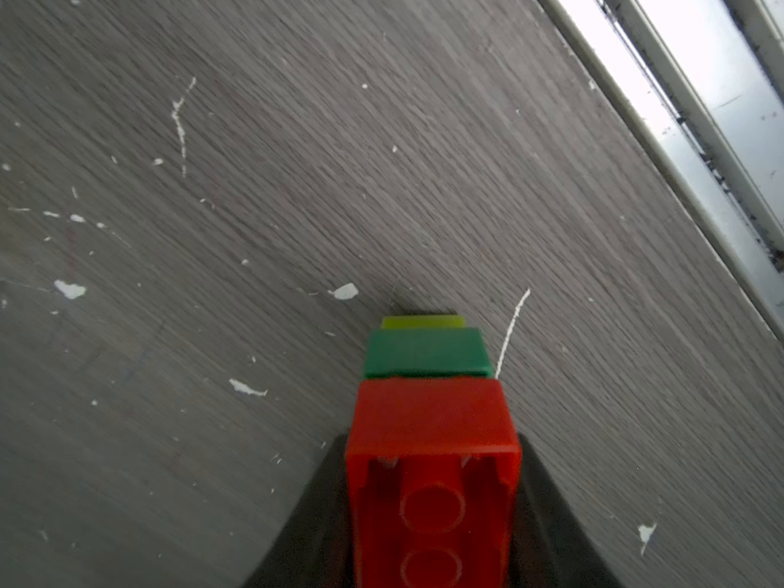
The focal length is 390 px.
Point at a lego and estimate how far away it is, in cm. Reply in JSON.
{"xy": [434, 448], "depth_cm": 7.0}
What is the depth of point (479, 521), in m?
0.073
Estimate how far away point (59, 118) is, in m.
0.132
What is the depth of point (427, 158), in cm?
13.8
